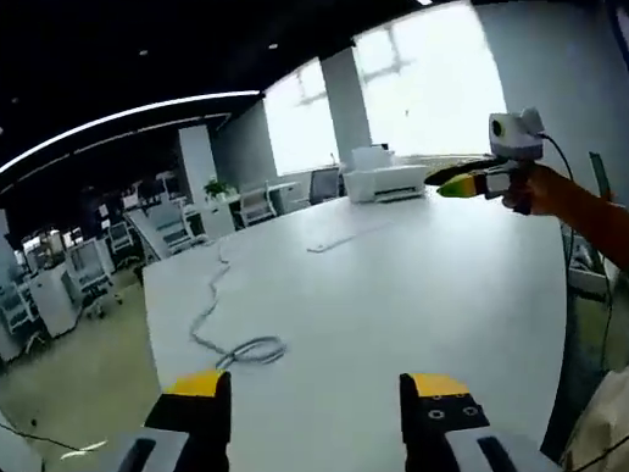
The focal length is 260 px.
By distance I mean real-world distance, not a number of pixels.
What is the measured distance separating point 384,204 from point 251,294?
81.8 cm

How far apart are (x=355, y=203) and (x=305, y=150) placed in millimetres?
3125

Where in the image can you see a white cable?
(230, 356)

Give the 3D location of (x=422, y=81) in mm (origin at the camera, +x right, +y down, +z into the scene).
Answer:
(1191, -1747, 2298)

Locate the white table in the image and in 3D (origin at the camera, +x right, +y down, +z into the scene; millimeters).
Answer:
(416, 292), at (168, 90, 391)

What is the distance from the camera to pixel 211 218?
9.901ft

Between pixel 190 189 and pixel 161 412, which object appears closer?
pixel 161 412

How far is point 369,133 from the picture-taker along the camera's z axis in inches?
120.22

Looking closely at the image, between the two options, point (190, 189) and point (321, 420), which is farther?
point (190, 189)

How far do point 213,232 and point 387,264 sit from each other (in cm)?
288.0

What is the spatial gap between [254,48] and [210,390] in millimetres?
3748

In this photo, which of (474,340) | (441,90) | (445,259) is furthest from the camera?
(441,90)

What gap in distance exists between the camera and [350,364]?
0.269 m

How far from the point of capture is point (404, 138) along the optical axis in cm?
275.3

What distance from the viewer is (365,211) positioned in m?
1.043

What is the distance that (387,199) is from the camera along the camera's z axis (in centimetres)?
120.7

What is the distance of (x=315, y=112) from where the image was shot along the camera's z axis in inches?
145.55

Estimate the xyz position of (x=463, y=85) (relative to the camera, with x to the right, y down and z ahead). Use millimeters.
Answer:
(1525, -1579, 1978)

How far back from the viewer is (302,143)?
4.115 meters
